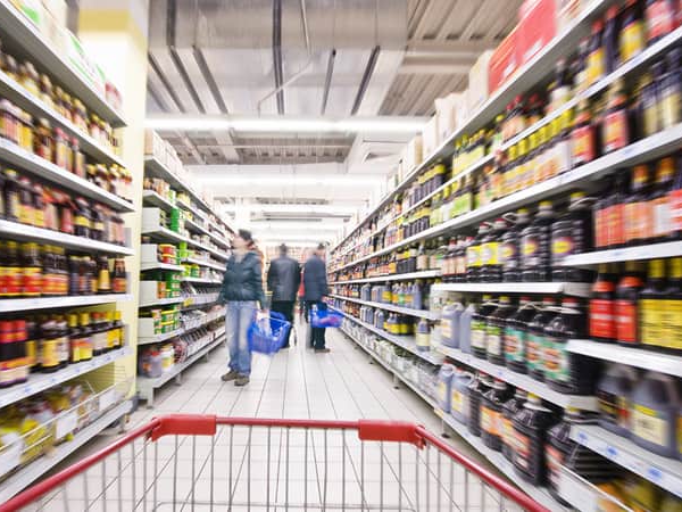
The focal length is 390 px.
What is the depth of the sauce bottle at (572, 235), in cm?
171.8
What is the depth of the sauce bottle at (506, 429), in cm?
203.5
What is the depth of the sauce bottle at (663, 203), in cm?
131.4
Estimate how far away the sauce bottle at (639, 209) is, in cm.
139.6
